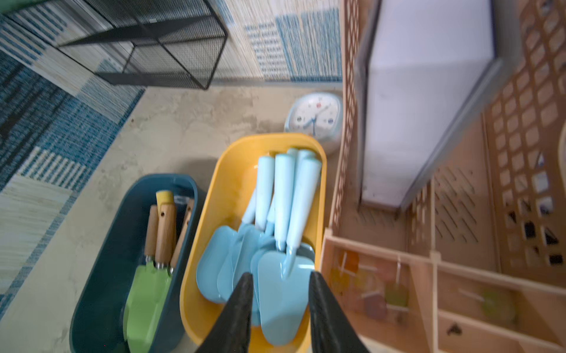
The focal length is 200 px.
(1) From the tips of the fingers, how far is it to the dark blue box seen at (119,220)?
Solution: 36.2cm
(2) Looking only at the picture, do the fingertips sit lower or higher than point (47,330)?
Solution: higher
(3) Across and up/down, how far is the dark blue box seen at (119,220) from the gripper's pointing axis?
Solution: 27.2cm left; 12.5cm down
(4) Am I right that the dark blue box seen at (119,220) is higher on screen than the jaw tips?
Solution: yes
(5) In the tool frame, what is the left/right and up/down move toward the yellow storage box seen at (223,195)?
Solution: 8.8cm left; 7.5cm down
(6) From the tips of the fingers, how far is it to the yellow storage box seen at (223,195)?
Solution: 23.0cm
